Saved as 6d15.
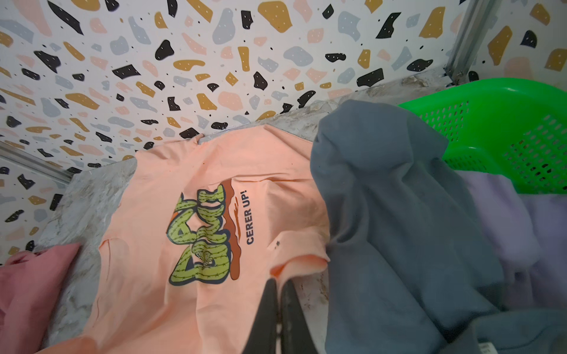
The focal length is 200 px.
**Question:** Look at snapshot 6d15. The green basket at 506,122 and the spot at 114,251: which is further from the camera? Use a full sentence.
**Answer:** Depth comparison of the green basket at 506,122 and the spot at 114,251: the farther is the spot at 114,251.

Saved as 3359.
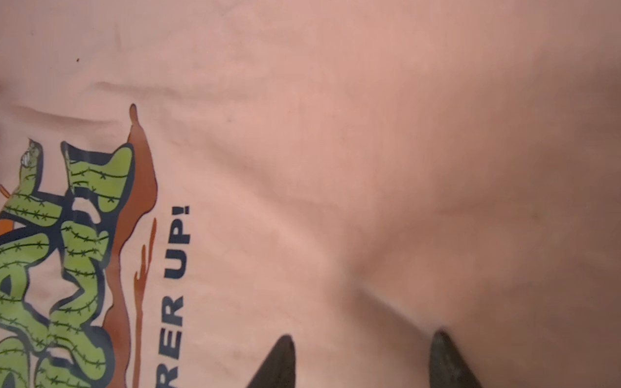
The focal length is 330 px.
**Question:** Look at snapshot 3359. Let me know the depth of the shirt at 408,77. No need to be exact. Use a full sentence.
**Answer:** The shirt at 408,77 has a depth from the camera of 10 centimetres.

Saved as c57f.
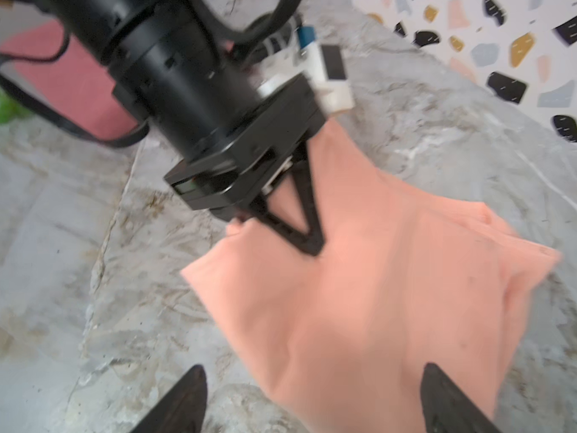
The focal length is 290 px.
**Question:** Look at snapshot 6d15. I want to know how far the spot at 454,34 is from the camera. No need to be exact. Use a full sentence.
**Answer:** Measured from the camera, the spot at 454,34 is 38 centimetres away.

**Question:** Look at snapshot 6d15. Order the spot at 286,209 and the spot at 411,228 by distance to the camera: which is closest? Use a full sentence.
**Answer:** Between the spot at 286,209 and the spot at 411,228, the one that comes first in depth is the spot at 411,228.

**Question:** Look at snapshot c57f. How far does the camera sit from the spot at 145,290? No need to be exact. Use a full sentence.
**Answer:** The estimated depth of the spot at 145,290 from the camera is 26 centimetres.

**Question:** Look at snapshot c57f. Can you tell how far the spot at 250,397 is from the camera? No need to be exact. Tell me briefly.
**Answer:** The spot at 250,397 is at a depth of 22 centimetres.

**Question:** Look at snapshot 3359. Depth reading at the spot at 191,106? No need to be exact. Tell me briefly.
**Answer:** The depth at the spot at 191,106 is 17 centimetres.

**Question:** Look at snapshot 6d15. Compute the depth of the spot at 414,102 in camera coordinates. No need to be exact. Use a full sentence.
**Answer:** The estimated depth of the spot at 414,102 from the camera is 28 centimetres.

